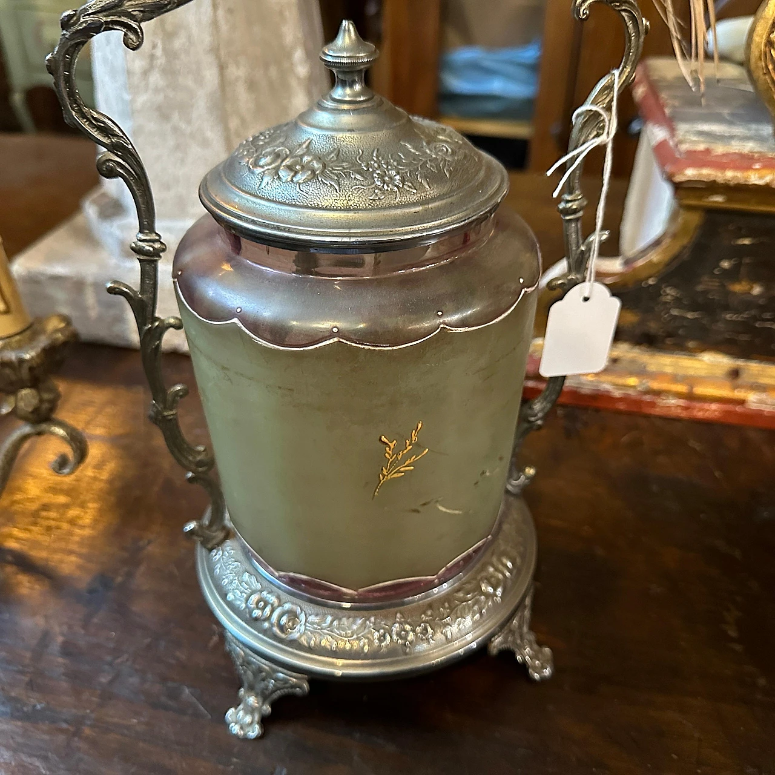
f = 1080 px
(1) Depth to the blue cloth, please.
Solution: 110.8 centimetres
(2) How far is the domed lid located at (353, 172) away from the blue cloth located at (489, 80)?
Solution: 75.1 centimetres
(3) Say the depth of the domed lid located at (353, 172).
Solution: 40.4 centimetres
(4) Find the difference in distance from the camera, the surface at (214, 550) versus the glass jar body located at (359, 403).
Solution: 11.5 centimetres
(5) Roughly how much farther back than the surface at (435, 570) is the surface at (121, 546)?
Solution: 9.4 centimetres
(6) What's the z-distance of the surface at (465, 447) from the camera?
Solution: 44.4 centimetres
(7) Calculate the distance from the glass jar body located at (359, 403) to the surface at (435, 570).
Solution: 11.0 centimetres
